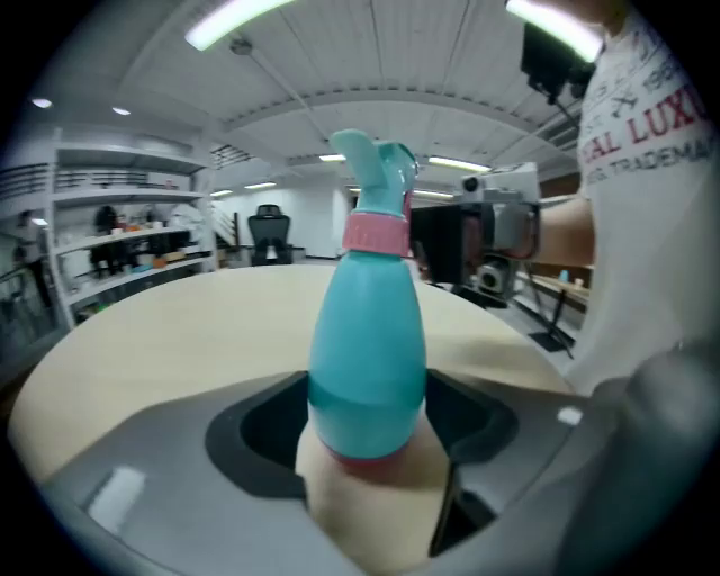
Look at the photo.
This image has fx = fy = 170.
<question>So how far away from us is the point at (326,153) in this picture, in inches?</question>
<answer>134.0 in</answer>
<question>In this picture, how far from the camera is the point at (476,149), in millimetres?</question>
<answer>2379 mm</answer>
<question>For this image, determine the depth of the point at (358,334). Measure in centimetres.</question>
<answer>9.1 cm</answer>
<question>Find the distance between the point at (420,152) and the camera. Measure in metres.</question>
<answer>3.059 m</answer>
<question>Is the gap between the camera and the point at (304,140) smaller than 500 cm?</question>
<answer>yes</answer>
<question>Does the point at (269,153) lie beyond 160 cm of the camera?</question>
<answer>yes</answer>
